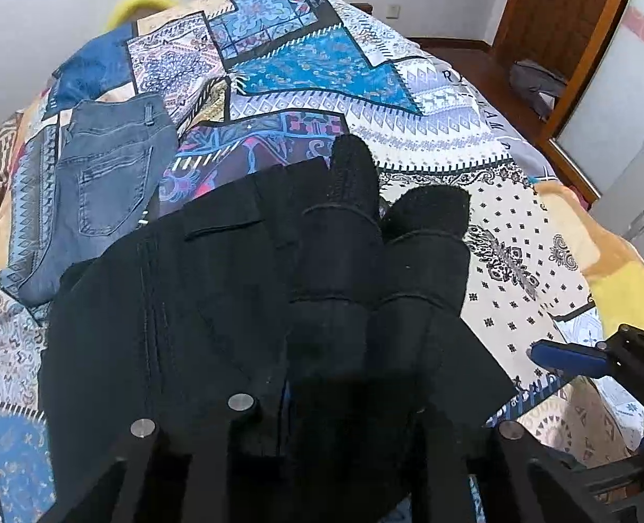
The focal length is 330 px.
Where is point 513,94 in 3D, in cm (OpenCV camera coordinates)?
(112.4, -98.9, 148.6)

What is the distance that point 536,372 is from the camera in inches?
6.63

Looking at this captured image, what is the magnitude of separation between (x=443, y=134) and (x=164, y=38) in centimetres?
55.4

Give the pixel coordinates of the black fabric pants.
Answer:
[200,301]

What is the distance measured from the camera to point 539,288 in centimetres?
27.5

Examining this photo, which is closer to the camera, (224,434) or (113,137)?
(224,434)

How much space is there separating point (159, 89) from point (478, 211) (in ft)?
1.77

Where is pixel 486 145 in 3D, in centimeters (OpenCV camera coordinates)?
(21.9, -15.5, 37.5)

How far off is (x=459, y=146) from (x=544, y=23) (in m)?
1.98

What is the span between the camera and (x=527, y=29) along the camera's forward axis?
137.7 cm

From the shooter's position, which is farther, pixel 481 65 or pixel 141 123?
pixel 481 65

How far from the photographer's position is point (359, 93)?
14.84 inches

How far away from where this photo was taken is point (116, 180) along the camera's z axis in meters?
0.35

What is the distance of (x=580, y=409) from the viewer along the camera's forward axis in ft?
0.48

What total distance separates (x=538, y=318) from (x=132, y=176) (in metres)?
0.46

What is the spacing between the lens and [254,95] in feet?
1.07

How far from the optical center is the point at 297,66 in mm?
374

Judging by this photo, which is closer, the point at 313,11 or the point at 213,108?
the point at 213,108
